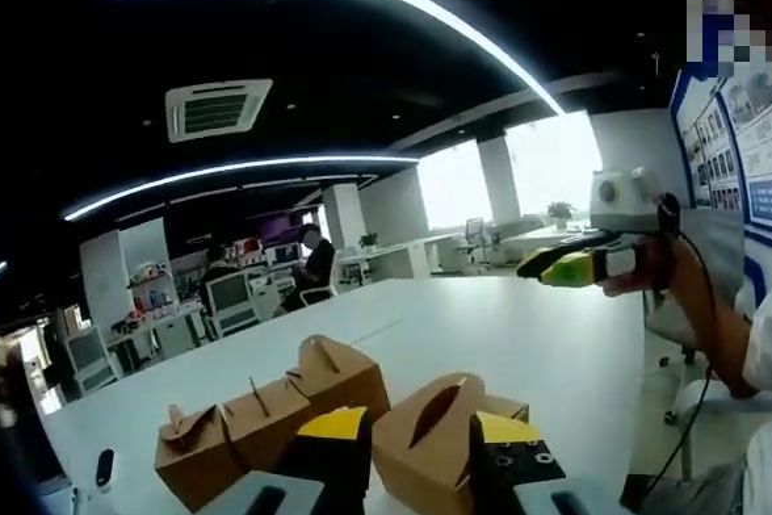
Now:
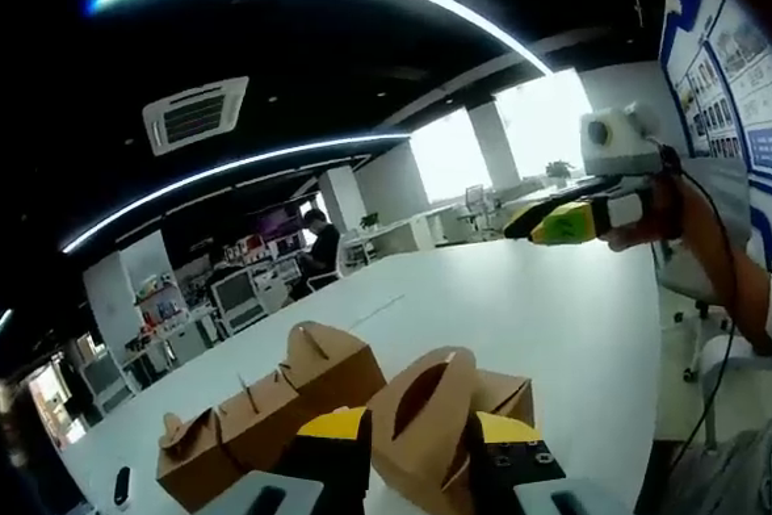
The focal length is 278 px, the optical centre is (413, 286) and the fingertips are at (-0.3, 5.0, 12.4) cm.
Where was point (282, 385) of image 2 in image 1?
[293, 392]
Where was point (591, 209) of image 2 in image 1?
[592, 259]
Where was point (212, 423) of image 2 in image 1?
[217, 420]
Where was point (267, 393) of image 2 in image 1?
[277, 398]
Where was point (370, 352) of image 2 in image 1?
[378, 371]
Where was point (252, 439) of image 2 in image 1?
[260, 440]
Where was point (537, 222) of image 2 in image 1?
[547, 266]
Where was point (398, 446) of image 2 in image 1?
[414, 453]
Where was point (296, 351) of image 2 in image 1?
[307, 361]
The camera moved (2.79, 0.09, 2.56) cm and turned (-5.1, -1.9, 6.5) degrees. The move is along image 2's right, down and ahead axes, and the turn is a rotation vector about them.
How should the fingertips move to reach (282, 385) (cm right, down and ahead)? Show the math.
Same point in image 1: (293, 392)
Lens distortion: too large to triangulate
Depth: about 25.7 cm
Right of the camera: about -13.8 cm
Down from the camera: about 10.4 cm
From the fingertips = (right, down, depth) - fingertips = (-13.8, 10.4, 25.7) - (-0.3, 5.0, 12.4) = (-13.5, 5.4, 13.3) cm
Between the fingers? no
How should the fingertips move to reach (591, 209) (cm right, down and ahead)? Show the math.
Same point in image 1: (592, 259)
Lens distortion: too large to triangulate
Depth: about 17.0 cm
Right of the camera: about 13.3 cm
Down from the camera: about -5.8 cm
From the fingertips = (right, down, depth) - fingertips = (13.3, -5.8, 17.0) - (-0.3, 5.0, 12.4) = (13.6, -10.8, 4.6) cm
Between the fingers? no
